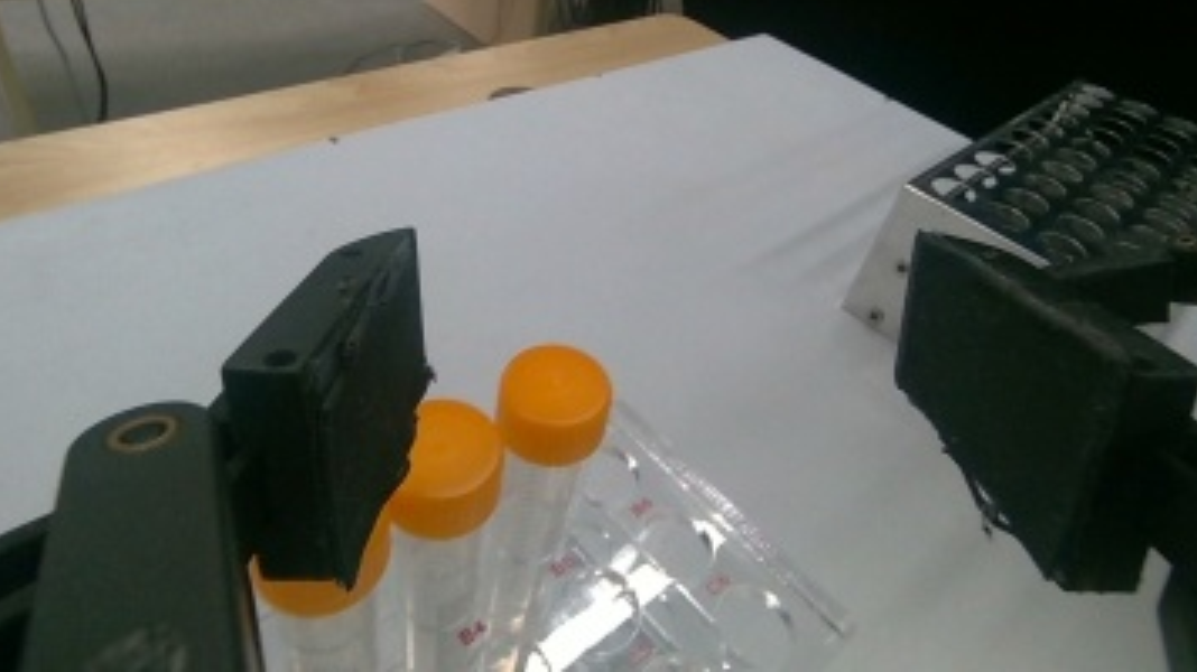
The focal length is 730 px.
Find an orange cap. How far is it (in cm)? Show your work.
Location: (448, 495)
Endpoints: (432, 536), (472, 408)
Size in the image = √((472 − 432)² + (536 − 408)²) = 134 px
Physical size ≈ 2.1 cm
Depth = focal length × physical size / size in the image = 730 × 2.1 / 134 = 11.4 cm
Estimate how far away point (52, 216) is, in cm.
32.1
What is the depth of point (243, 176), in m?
0.366
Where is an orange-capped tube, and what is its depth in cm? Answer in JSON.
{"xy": [324, 613], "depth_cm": 8.9}
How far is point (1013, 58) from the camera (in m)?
1.034
